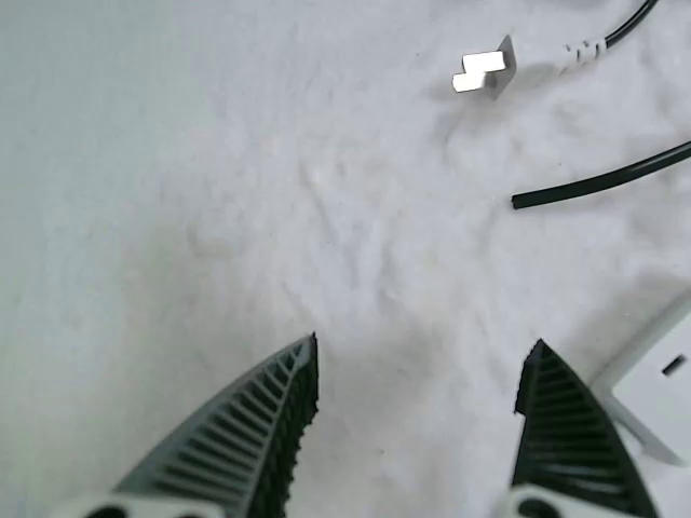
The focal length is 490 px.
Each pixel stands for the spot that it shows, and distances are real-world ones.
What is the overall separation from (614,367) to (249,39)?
6.78 inches

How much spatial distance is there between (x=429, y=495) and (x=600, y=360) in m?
0.062

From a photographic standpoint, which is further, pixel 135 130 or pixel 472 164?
pixel 135 130

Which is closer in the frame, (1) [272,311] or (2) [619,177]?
(2) [619,177]

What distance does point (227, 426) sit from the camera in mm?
94

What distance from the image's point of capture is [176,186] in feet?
0.623

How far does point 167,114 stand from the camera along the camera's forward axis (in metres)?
0.199

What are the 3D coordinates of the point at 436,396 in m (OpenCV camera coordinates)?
(0.031, 0.043, 0.148)

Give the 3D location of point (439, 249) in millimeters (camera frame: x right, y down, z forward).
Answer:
(34, -1, 158)

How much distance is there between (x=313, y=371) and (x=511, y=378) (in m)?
0.062

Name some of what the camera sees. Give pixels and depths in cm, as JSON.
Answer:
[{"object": "loose plug", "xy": [485, 67], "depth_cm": 15.2}, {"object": "white socket", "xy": [659, 378], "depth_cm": 13.1}]

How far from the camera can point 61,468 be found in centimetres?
17.6

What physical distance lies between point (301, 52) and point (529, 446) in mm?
157

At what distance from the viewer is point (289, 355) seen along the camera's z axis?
11.8 cm

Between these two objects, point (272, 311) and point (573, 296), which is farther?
point (272, 311)

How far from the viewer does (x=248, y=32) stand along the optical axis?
0.647ft

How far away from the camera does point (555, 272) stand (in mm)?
148

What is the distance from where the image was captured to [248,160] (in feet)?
0.603
